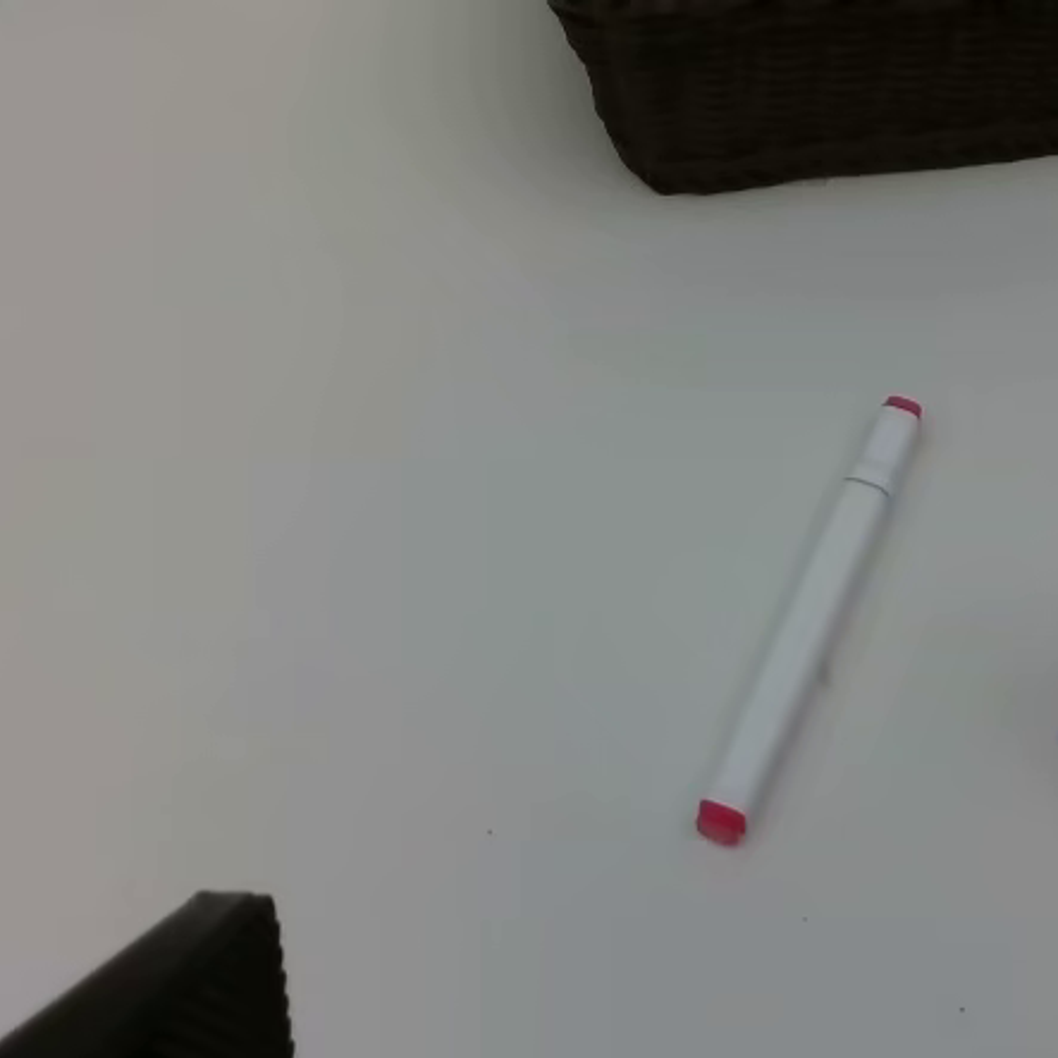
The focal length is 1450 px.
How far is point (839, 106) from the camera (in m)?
0.466
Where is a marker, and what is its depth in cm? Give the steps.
Position in the image: (813, 622)
Opposite edges: (784, 608), (836, 632)
Apparent size = √((836 - 784)² + (632 - 608)²) = 57 px
Physical size ≈ 1.6 cm
Distance = focal length · physical size / apparent size = 1450 · 1.6 / 57 = 40.7 cm
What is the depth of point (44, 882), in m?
0.362
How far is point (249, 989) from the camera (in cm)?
10.2
